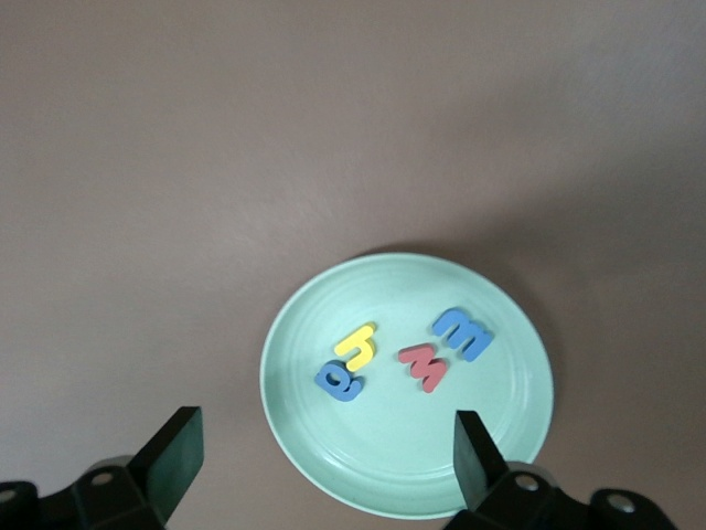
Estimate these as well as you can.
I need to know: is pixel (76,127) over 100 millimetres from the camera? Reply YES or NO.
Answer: YES.
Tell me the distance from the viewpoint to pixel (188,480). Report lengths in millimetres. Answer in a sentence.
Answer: Pixel (188,480) sits 138 millimetres from the camera.
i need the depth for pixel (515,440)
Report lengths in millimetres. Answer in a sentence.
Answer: The camera sees pixel (515,440) at a depth of 294 millimetres.
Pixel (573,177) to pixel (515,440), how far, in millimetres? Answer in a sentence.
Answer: The straight-line distance between pixel (573,177) and pixel (515,440) is 179 millimetres.
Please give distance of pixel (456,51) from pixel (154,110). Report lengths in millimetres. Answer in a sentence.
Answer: The straight-line distance between pixel (456,51) and pixel (154,110) is 211 millimetres.
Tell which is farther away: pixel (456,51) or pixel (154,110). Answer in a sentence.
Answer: Comparing how far pixel (456,51) and pixel (154,110) are from the camera, the farther is pixel (154,110).
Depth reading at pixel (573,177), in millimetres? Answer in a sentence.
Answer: Pixel (573,177) lies at roughly 267 millimetres from the camera.
